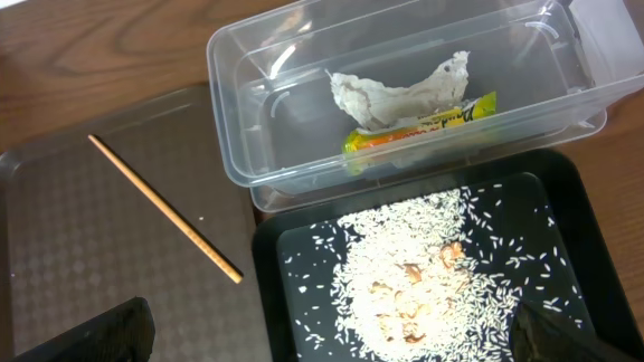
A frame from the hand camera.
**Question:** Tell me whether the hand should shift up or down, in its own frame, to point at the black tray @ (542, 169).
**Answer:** Down.

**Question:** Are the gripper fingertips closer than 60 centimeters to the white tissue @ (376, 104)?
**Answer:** Yes.

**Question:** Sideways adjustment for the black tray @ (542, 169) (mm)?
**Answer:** Right: 186 millimeters.

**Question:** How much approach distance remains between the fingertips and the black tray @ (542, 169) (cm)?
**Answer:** Approximately 22.5 centimeters.

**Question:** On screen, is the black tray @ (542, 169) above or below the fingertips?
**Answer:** Above.

